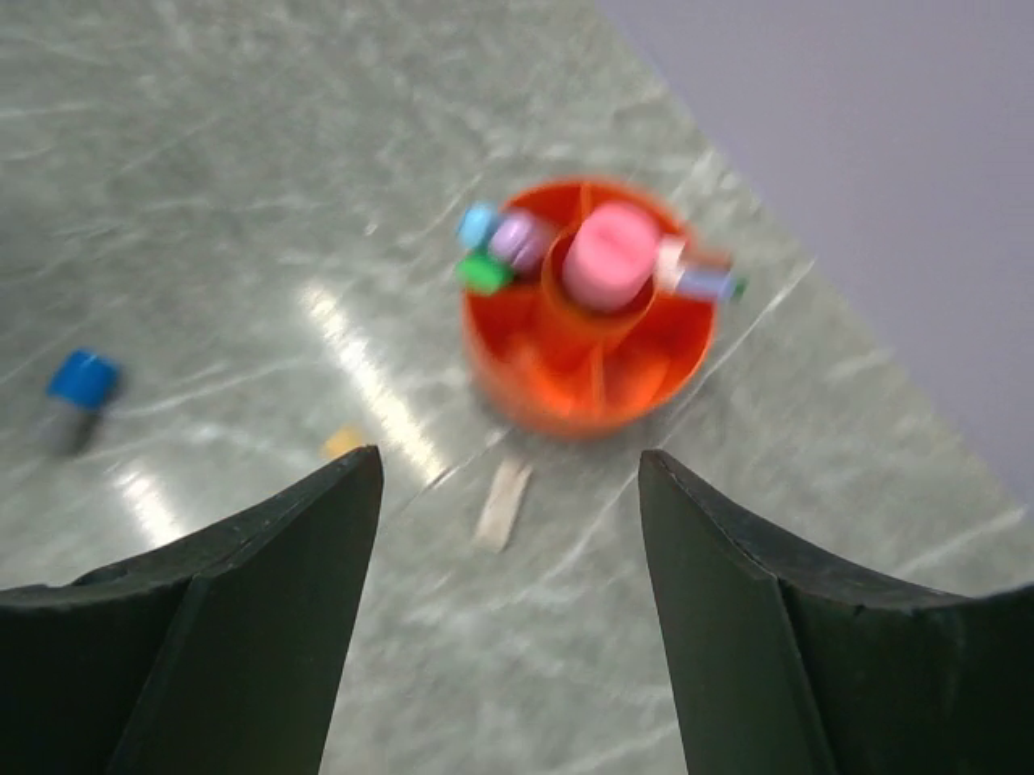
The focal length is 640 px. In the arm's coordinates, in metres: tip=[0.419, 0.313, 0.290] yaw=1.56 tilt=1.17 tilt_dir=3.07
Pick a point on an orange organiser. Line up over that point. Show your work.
Orange organiser: at (572, 372)
Spot straight below the gripper: (465, 534)
Error right in the image: about 0.064 m
Error up in the image: about 0.099 m
Image right, in the arm's axes = (cos(yaw), sin(yaw)) = (cos(1.56), sin(1.56)) = (0.011, 1.000)
Image up, in the arm's axes = (-sin(yaw), cos(yaw)) = (-1.000, 0.011)
Move = error right * image right + error up * image up = 0.064 * (0.011, 1.000) + 0.099 * (-1.000, 0.011) = (-0.098, 0.065) m
Goal = tip + move = (0.419, 0.313) + (-0.098, 0.065) = (0.321, 0.378) m
Length of the move = sqrt((-0.098)^2 + 0.065^2) = 0.118 m
Lined up before the move (within 0.02 m)? 0.118 >= 0.02, so no
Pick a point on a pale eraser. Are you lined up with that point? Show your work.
Pale eraser: at (501, 509)
Spot straight below the gripper: (465, 534)
Error right in the image: about 0.023 m
Error up in the image: about 0.015 m
Image right, in the arm's axes = (cos(yaw), sin(yaw)) = (cos(1.56), sin(1.56)) = (0.011, 1.000)
Image up, in the arm's axes = (-sin(yaw), cos(yaw)) = (-1.000, 0.011)
Move = error right * image right + error up * image up = 0.023 * (0.011, 1.000) + 0.015 * (-1.000, 0.011) = (-0.015, 0.023) m
Goal = tip + move = (0.419, 0.313) + (-0.015, 0.023) = (0.404, 0.336) m
Length of the move = sqrt((-0.015)^2 + 0.023^2) = 0.027 m
Lined up (within 0.02 m)? 0.027 >= 0.02, so no
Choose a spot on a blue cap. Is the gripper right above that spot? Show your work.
Blue cap: at (84, 380)
Spot straight below the gripper: (465, 534)
Error right in the image: about -0.235 m
Error up in the image: about 0.086 m
Image right, in the arm's axes = (cos(yaw), sin(yaw)) = (cos(1.56), sin(1.56)) = (0.011, 1.000)
Image up, in the arm's axes = (-sin(yaw), cos(yaw)) = (-1.000, 0.011)
Move = error right * image right + error up * image up = -0.235 * (0.011, 1.000) + 0.086 * (-1.000, 0.011) = (-0.089, -0.234) m
Goal = tip + move = (0.419, 0.313) + (-0.089, -0.234) = (0.330, 0.079) m
Length of the move = sqrt((-0.089)^2 + (-0.234)^2) = 0.250 m
Lined up (within 0.02 m)? 0.250 >= 0.02, so no
